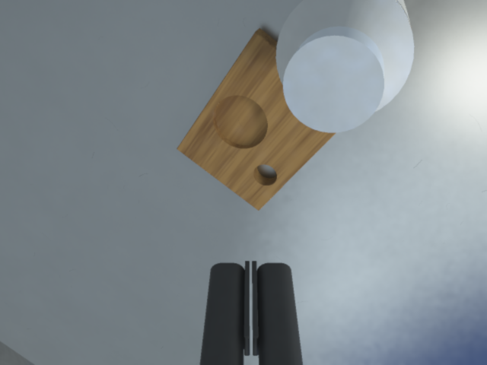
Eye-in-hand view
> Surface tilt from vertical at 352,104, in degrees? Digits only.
90
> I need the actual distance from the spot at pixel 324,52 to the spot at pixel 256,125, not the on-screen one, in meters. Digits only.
0.14
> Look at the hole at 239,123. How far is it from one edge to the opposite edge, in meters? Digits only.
0.04
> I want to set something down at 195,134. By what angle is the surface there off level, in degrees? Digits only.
0
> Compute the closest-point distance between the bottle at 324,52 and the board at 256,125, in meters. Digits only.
0.01
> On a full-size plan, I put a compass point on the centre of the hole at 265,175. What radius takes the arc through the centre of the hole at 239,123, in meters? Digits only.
0.04
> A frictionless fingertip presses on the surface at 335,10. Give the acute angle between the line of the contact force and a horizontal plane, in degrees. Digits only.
29
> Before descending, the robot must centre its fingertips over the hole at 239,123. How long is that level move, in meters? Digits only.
0.04
